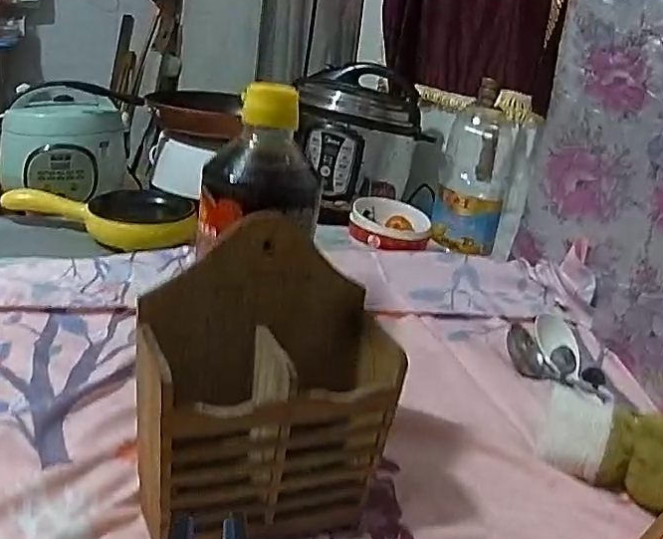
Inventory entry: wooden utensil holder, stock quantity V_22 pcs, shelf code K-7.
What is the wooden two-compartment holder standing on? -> The wooden holder is standing on a pink patterned tablecloth.
What's the 3D distance the brown wooden two-compartment utensil holder near 271,398 to the yellow pan near 136,218? Reply in plain English. -> ~526 millimetres
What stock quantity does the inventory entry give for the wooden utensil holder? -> V_22 pcs
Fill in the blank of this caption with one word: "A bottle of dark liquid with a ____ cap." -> Yellow
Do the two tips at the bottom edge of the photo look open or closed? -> The two tips look slightly open, with a small gap between them.
How far away does the yellow pan near 136,218 sit from the point where this was shot? Reply in plain English. -> Roughly 780 millimetres from the viewpoint.
